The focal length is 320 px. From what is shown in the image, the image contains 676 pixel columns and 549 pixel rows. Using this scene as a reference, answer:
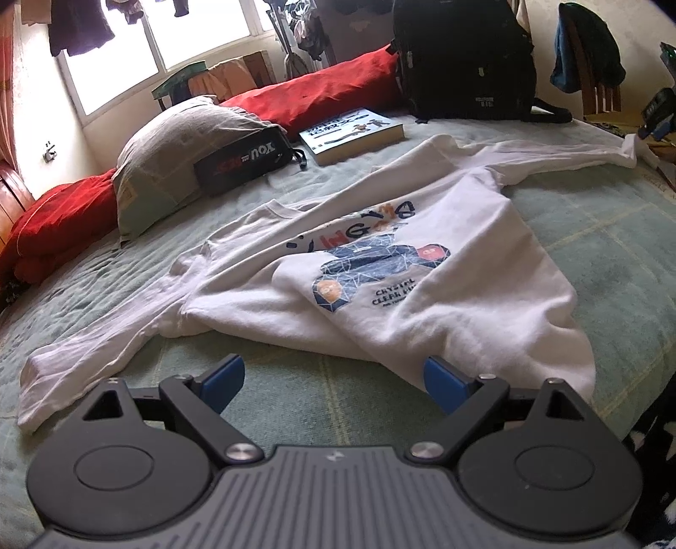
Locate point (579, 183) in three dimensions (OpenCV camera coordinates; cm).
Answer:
(32.6, -13.6, 30.9)

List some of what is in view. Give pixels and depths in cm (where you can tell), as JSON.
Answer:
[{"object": "grey pillow", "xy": [169, 169], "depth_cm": 59.6}, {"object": "black pouch", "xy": [245, 161], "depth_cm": 59.9}, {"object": "book", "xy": [355, 135], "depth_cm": 57.0}, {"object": "green bedspread", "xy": [613, 237]}, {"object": "white long-sleeved shirt", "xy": [423, 262], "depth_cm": 21.0}]

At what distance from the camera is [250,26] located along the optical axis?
1.74 metres

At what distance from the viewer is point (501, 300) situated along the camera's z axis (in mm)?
157

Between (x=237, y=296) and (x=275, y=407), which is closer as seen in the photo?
(x=275, y=407)

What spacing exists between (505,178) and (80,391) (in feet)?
1.83

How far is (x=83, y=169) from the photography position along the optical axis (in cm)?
168.9

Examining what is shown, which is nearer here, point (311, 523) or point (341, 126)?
point (311, 523)

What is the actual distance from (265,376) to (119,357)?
0.590ft

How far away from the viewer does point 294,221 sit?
1.175ft

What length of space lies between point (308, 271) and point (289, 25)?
201.6 centimetres

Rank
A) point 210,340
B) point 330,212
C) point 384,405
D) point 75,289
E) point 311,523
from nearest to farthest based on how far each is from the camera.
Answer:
point 311,523
point 384,405
point 210,340
point 330,212
point 75,289

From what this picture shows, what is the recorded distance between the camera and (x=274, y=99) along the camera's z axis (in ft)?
2.80

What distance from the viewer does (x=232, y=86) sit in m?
1.47

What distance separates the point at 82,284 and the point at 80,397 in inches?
14.67

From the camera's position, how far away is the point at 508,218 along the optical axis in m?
0.17

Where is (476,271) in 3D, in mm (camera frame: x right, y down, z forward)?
(83, -8, 171)

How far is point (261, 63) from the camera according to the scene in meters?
1.51
